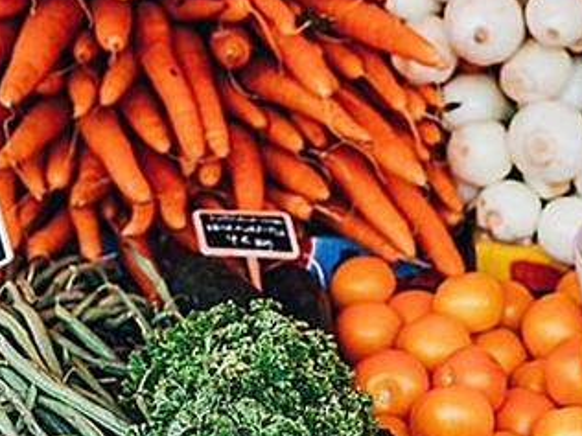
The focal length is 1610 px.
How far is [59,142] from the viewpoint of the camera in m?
3.26

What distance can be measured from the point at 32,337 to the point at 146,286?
0.43m

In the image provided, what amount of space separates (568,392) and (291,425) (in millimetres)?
914

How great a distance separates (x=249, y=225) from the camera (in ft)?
9.77

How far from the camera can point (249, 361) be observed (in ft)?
7.14

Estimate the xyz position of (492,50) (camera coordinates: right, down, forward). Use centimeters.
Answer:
(42, -35, 332)

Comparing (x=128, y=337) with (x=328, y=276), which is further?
(x=328, y=276)

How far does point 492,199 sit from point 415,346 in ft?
1.70

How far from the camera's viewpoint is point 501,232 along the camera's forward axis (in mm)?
3360

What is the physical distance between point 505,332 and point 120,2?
1013 millimetres

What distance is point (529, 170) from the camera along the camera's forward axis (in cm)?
332

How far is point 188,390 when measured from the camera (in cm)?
219

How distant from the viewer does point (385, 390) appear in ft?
9.33

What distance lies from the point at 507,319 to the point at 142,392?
98cm

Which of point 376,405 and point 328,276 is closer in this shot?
point 376,405

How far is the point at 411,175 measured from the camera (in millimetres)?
3280

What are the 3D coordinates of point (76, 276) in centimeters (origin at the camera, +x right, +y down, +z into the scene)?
(-39, 11, 301)

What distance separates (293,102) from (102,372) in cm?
83

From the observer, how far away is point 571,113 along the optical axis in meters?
3.32

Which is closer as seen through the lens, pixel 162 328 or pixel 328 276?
pixel 162 328

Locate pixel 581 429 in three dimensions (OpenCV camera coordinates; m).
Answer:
(0.49, 0.36, 2.69)
